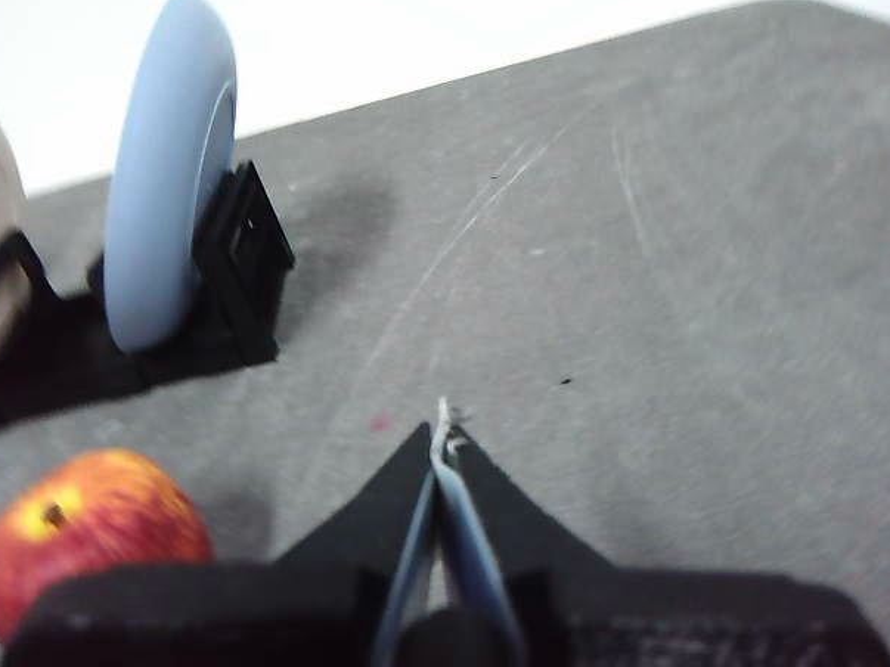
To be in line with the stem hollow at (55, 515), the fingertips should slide 0.132 m left.
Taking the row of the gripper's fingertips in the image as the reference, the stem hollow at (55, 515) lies below it.
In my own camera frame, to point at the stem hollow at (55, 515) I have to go down.
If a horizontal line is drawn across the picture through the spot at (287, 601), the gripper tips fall above it.
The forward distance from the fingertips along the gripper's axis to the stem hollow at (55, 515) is 0.073 m.
